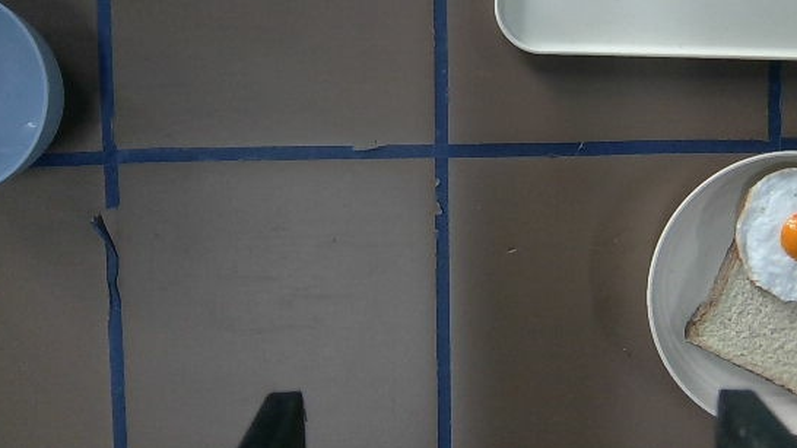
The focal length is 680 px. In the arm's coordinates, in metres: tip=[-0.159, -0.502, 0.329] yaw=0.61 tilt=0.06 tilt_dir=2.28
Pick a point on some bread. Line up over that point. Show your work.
Bread: pixel (796, 345)
Spot straight below the gripper: (472, 224)
Offset right in the picture ≈ 0.227 m
Offset up in the picture ≈ -0.087 m
Picture right, in the arm's axes = (cos(yaw), sin(yaw)) = (cos(0.61), sin(0.61)) = (0.820, 0.573)
Picture up, in the arm's axes = (-sin(yaw), cos(yaw)) = (-0.573, 0.820)
Move = offset right × picture right + offset up × picture up = 0.227 × (0.820, 0.573) + (-0.087) × (-0.573, 0.820) = (0.236, 0.059) m
New position = tip + move = (-0.159, -0.502) + (0.236, 0.059) = (0.077, -0.443) m
Length of the move = √(0.236² + 0.059²) = 0.243 m
Lined up before the move (within 0.02 m)? 0.243 ≥ 0.02, so no
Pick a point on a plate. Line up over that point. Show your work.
Plate: pixel (697, 237)
Spot straight below the gripper: (472, 224)
Offset right in the picture ≈ 0.161 m
Offset up in the picture ≈ -0.010 m
Picture right, in the arm's axes = (cos(yaw), sin(yaw)) = (cos(0.61), sin(0.61)) = (0.820, 0.573)
Picture up, in the arm's axes = (-sin(yaw), cos(yaw)) = (-0.573, 0.820)
Move = offset right × picture right + offset up × picture up = 0.161 × (0.820, 0.573) + (-0.010) × (-0.573, 0.820) = (0.138, 0.084) m
New position = tip + move = (-0.159, -0.502) + (0.138, 0.084) = (-0.021, -0.418) m
Length of the move = √(0.138² + 0.084²) = 0.162 m
Lined up before the move (within 0.02 m)? 0.162 ≥ 0.02, so no
